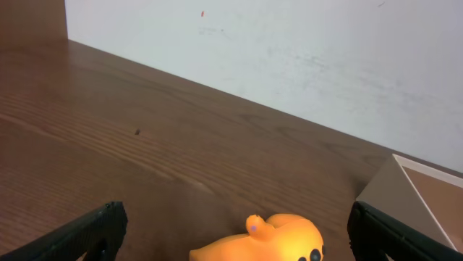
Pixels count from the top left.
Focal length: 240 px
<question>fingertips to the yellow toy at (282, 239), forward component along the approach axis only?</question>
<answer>0.075 meters</answer>
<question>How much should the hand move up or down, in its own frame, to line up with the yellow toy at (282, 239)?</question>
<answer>0.107 meters down</answer>
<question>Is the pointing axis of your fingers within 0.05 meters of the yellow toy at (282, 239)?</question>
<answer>No</answer>
